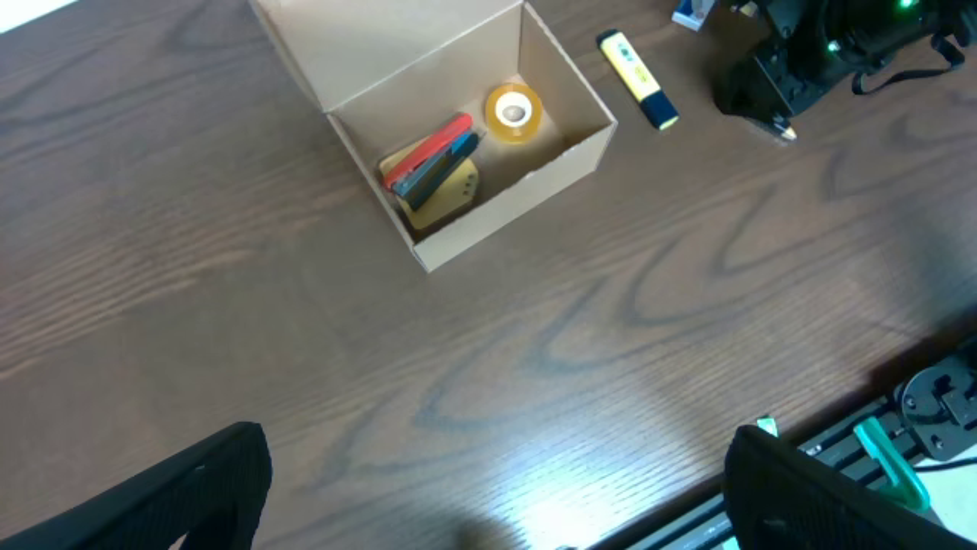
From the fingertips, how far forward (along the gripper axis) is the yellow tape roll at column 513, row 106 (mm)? 440
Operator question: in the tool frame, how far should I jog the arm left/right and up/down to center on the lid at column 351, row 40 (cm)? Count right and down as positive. -12, -7
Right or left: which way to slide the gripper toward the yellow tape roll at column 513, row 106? right
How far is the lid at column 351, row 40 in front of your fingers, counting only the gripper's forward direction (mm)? 388
